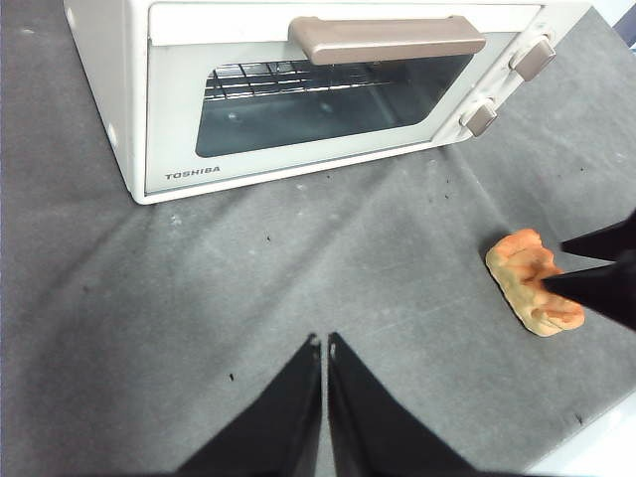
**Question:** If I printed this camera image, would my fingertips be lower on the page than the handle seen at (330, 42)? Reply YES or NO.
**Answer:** YES

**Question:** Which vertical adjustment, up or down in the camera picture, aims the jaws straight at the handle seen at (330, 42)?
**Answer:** up

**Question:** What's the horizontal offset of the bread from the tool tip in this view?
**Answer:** right 188 mm

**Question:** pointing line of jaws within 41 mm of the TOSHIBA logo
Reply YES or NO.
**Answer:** NO

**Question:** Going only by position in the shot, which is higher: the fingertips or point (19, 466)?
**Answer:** the fingertips

